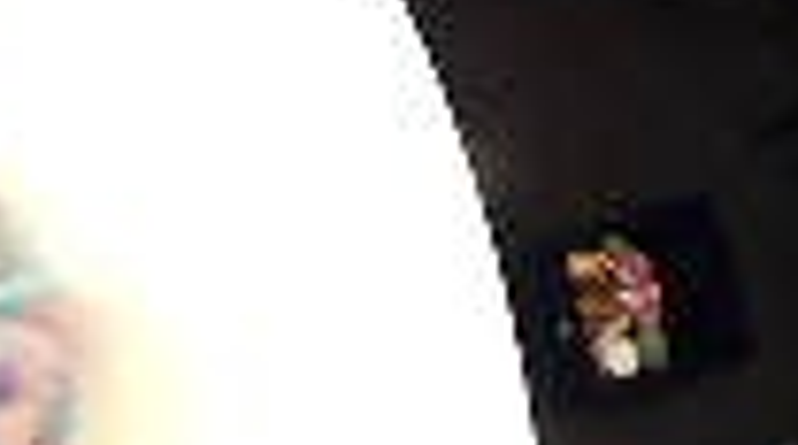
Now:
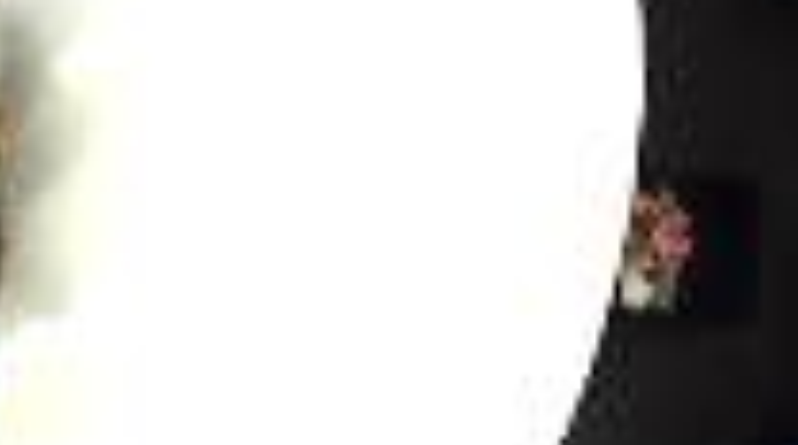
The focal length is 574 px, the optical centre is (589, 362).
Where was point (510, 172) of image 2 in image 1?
[305, 402]
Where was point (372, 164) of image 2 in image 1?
out of view
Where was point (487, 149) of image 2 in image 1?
[255, 382]
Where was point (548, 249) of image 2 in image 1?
out of view
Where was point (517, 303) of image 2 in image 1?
out of view
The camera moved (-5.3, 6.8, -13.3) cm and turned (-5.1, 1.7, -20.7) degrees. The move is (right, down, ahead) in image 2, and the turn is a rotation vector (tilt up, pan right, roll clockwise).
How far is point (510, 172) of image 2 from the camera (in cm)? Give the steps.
In image 1: (305, 402)
Lens distortion: too large to triangulate
Depth ≈ 31.1 cm
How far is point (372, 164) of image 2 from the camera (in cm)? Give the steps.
In image 1: out of view, so can't triangulate
Depth ≈ 27.7 cm
